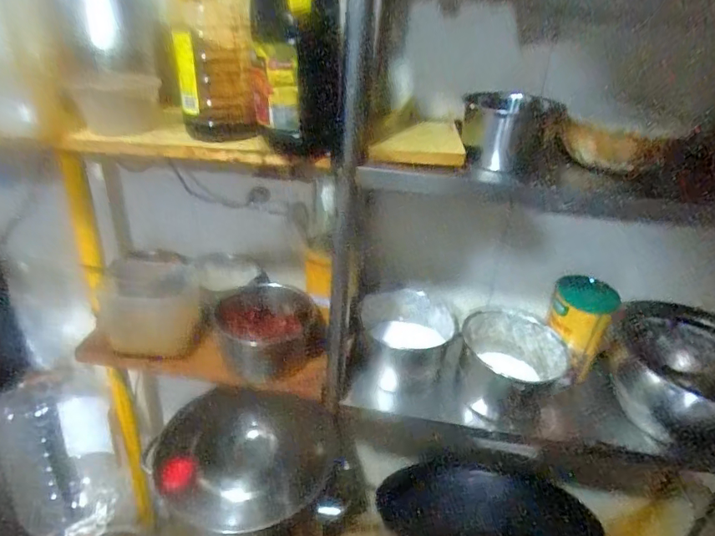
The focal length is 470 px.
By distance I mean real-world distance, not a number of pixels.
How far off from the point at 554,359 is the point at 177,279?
70.9 cm

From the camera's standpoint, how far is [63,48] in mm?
600

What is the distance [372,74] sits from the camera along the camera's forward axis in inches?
32.36

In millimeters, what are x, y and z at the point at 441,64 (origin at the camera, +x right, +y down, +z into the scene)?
(143, -346, 808)

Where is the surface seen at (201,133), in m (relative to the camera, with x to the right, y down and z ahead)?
(-0.215, -0.186, 0.656)

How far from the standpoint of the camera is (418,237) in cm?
80.5

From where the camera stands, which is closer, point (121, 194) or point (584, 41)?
point (584, 41)

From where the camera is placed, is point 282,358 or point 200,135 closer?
point 200,135

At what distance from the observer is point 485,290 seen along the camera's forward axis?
940 mm

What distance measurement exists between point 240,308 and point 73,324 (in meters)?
0.46

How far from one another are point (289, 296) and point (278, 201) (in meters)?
0.19

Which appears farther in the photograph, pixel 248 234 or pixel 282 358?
pixel 248 234

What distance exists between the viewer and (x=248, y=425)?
3.362 feet

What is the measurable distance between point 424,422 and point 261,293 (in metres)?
0.38

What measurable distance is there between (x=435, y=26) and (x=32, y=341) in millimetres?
1089

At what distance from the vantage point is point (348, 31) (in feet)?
2.10

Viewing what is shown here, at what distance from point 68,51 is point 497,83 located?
2.263ft

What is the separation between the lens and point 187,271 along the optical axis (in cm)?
90.2

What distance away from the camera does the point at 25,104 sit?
1.960ft

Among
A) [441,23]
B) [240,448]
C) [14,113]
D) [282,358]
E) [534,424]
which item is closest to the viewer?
[14,113]

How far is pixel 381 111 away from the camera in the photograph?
0.96 m

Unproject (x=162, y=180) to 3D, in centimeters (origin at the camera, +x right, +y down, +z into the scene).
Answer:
(-37.6, -16.8, 91.5)

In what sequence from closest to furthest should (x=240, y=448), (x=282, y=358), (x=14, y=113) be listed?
(x=14, y=113) → (x=282, y=358) → (x=240, y=448)
